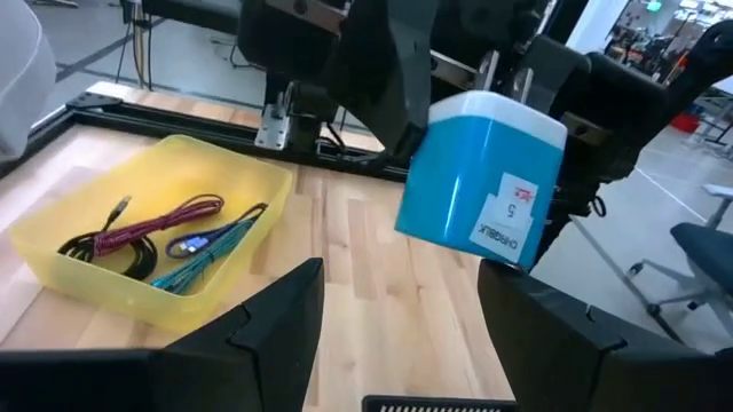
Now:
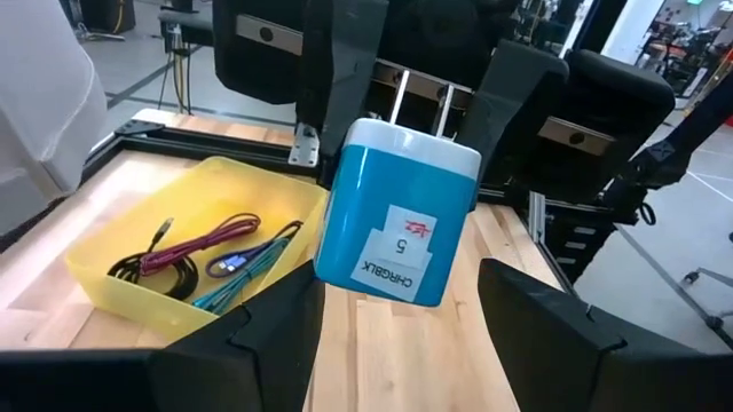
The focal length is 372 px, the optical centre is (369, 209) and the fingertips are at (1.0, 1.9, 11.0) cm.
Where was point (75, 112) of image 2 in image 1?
[19, 73]
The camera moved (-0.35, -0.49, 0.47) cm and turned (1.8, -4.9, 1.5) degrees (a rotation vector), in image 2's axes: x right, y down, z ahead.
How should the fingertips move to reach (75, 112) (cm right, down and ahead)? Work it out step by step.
Same point in image 1: (19, 73)
Lens distortion: small, but the point shifts too little to triangulate reliably
Estimated depth ≈ 14.4 cm
Right of the camera ≈ -11.6 cm
Down from the camera ≈ -3.8 cm
From the fingertips = (right, down, depth) − fingertips = (-11.6, -3.8, 14.4) − (1.0, 1.9, 11.0) = (-12.6, -5.7, 3.4) cm
Between the fingers? no
